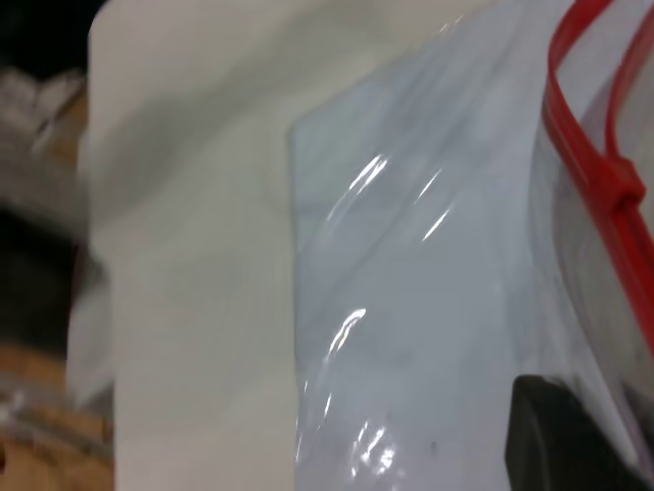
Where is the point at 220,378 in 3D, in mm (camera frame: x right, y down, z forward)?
(-53, 67, 328)

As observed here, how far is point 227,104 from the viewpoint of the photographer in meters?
0.44

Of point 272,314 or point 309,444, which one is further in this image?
point 272,314

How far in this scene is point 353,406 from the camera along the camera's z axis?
0.870 ft

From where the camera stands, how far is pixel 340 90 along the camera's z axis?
36.7 centimetres

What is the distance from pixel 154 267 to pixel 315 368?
0.558 feet

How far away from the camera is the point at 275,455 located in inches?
11.19

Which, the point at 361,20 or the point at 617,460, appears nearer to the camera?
the point at 617,460

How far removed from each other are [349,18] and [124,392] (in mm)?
268

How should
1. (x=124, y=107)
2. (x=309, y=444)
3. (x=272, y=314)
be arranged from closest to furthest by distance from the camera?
(x=309, y=444) → (x=272, y=314) → (x=124, y=107)

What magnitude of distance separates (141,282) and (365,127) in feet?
0.61

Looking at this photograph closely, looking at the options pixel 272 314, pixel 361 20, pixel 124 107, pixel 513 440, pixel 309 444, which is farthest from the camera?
pixel 124 107

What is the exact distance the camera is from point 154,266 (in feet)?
1.36

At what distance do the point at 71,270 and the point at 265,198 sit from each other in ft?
3.03

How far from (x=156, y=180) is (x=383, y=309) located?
25.0 centimetres

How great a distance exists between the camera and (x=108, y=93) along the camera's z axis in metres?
0.59

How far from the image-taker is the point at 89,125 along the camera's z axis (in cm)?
58.5

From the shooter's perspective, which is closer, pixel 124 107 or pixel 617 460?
pixel 617 460

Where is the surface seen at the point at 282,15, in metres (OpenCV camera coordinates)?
(-0.028, -0.167, 0.446)

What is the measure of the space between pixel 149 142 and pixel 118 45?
0.618ft

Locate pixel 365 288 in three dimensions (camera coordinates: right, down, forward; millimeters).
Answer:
(21, 18, 291)

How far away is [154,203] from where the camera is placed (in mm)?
450

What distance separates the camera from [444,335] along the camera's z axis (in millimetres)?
252
